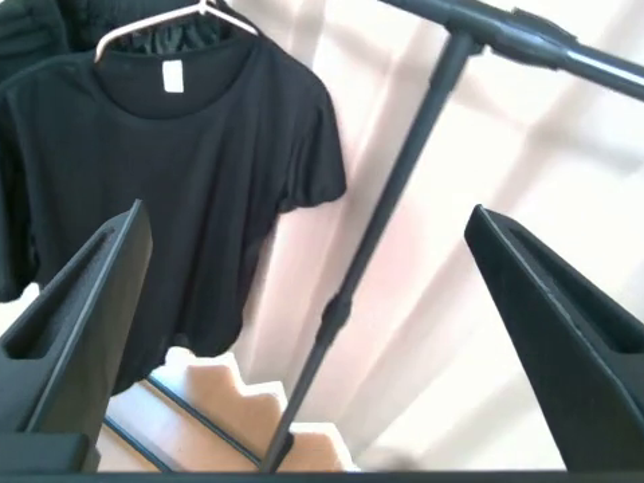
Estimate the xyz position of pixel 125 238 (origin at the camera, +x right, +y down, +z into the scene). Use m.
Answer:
(-0.056, -0.001, 0.118)

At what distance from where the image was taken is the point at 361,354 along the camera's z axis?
39.80 inches

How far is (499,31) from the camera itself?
0.372 meters

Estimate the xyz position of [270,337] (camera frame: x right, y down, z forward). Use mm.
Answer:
(-138, 257, 1147)

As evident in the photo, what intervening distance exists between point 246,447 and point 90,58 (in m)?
1.069

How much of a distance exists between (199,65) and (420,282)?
1.750ft

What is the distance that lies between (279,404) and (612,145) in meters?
1.083

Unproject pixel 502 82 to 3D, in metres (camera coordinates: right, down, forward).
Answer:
(0.226, -0.200, 0.565)

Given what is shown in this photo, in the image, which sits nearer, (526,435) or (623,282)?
(623,282)

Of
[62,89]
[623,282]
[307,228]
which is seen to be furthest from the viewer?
[307,228]

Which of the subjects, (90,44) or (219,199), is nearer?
(90,44)

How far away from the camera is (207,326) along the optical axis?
83.5 cm

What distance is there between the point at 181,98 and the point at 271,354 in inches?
32.70

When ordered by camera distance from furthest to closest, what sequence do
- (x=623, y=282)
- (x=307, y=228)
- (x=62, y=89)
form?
(x=307, y=228) > (x=623, y=282) > (x=62, y=89)

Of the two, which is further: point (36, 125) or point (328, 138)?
point (328, 138)

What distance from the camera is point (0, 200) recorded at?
0.505 m

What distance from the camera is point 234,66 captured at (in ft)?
1.872

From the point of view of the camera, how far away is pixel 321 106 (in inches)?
25.51

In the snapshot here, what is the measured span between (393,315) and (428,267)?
0.501ft

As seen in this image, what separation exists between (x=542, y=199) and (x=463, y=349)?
339 millimetres

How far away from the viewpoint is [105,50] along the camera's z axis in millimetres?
484

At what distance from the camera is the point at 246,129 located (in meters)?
0.641

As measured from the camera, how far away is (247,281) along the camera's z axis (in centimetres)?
85.1
